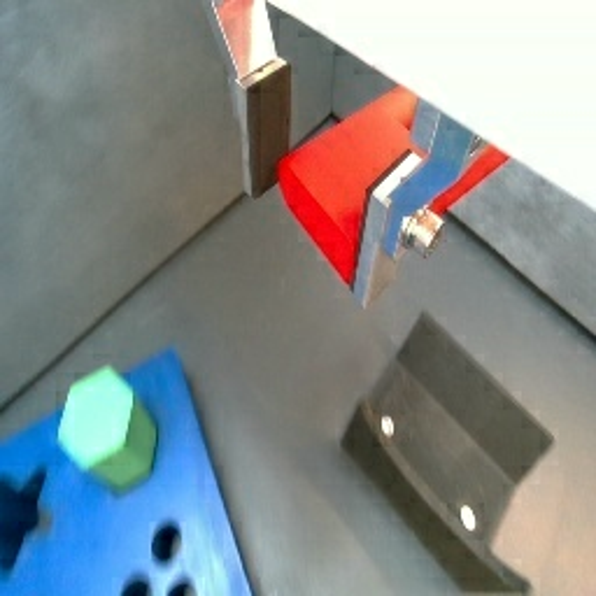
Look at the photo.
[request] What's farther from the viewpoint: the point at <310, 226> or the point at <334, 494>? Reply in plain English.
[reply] I think the point at <334, 494>.
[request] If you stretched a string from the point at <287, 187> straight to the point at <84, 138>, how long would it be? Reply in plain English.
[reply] Estimated: 23.0 cm.
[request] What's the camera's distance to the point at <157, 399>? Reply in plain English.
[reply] Estimated at 25.7 cm.
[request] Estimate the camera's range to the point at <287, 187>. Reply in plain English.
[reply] Maybe 16.8 cm.
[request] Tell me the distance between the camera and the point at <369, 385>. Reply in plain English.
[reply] Approximately 32.2 cm.
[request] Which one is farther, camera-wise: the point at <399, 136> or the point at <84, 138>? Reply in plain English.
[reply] The farther one is the point at <84, 138>.
